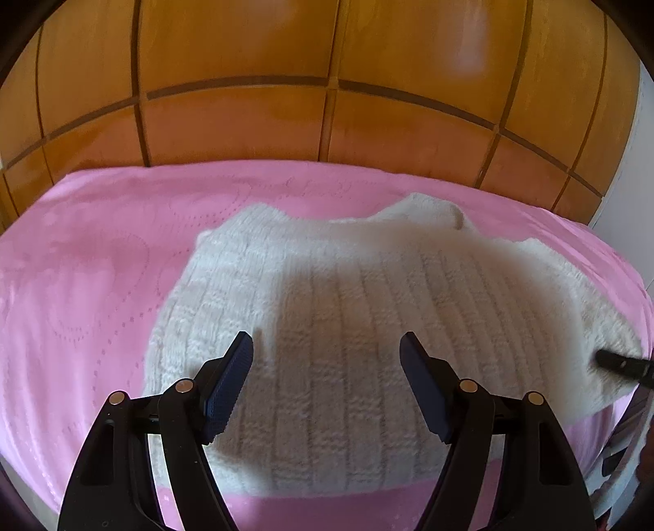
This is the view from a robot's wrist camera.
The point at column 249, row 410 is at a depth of 11.9 cm.
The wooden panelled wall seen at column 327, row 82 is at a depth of 33.6 cm.
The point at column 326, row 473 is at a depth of 10.2 cm.
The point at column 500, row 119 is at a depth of 36.6 cm.
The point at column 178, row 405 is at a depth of 6.7 cm.
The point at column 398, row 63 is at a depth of 30.8 cm.
